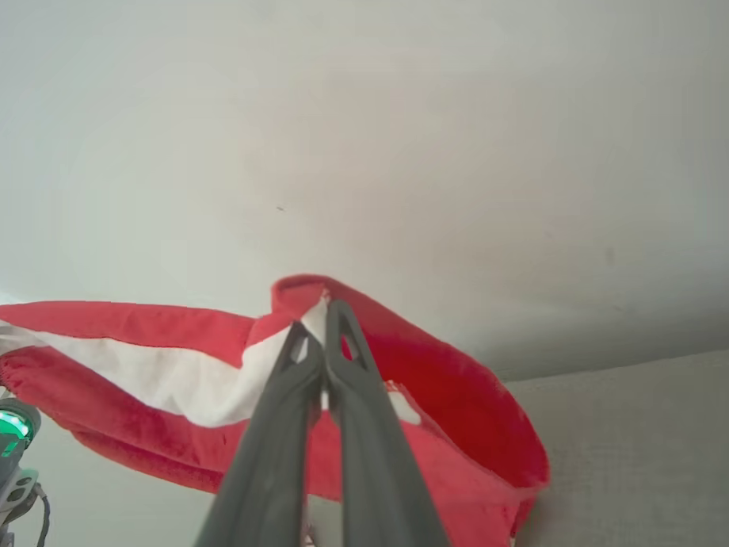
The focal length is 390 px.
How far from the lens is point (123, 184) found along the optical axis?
426 millimetres

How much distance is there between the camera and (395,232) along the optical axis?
387mm

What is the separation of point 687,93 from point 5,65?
1.712 feet

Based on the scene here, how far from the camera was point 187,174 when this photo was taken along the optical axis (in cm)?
39.7

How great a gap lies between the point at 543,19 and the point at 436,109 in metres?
0.079

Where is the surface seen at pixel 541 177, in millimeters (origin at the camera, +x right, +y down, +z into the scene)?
(131, -71, 297)

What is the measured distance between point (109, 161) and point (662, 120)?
480 mm

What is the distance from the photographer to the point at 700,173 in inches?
10.21

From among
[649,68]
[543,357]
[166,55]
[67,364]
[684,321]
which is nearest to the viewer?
[67,364]

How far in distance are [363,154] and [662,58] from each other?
196 millimetres

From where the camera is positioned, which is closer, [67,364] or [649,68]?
[67,364]

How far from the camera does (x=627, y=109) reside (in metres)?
0.245

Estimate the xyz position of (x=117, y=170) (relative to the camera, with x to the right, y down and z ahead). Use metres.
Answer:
(-0.270, -0.113, 0.411)

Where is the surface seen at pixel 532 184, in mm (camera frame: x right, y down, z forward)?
(127, -67, 304)

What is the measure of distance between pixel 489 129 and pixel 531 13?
0.072 meters

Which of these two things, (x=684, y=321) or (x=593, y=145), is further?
(x=684, y=321)

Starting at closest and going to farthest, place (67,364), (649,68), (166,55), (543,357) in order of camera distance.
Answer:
(67,364)
(649,68)
(166,55)
(543,357)

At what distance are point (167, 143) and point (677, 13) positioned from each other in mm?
386

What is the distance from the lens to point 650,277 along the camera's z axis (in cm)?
33.5

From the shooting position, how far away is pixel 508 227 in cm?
34.2

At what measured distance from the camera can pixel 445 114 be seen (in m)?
0.282

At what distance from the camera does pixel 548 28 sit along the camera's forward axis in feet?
0.745

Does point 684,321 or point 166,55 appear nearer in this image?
point 166,55
